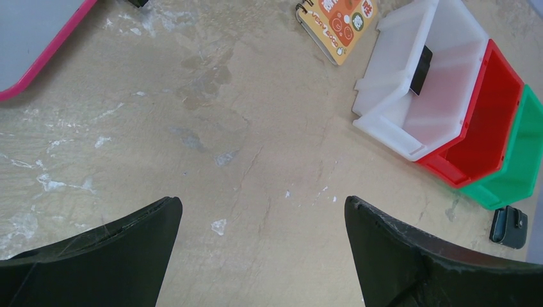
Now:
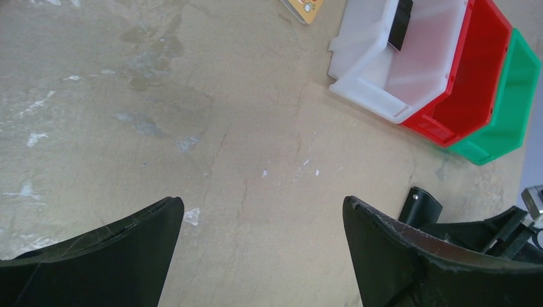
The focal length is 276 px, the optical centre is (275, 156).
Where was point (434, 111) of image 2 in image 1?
[448, 153]
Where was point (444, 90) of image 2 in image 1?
[458, 134]
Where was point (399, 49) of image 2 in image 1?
[418, 94]
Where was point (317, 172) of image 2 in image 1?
[335, 198]
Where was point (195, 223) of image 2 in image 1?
[221, 233]
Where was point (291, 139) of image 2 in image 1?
[313, 165]
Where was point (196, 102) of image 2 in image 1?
[235, 124]
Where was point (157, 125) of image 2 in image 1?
[200, 140]
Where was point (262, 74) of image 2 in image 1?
[294, 105]
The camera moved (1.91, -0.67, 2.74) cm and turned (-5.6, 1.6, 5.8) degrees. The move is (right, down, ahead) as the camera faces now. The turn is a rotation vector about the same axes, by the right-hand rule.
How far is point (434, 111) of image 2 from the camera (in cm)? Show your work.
Same point in image 1: (448, 153)
Lens distortion: small
With the camera's turn undone = (448, 153) rotated by (5.6, -1.6, -5.8) degrees = (436, 109)
Shift in x = 436 - 434 = 2 px, too small to triangulate
Depth by eye ≈ 43.3 cm
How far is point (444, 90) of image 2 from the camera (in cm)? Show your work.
Same point in image 1: (458, 134)
Lens distortion: small
With the camera's turn undone = (458, 134) rotated by (5.6, -1.6, -5.8) degrees = (445, 89)
Shift in x = 445 - 444 = 1 px, too small to triangulate
Depth by eye ≈ 30.8 cm
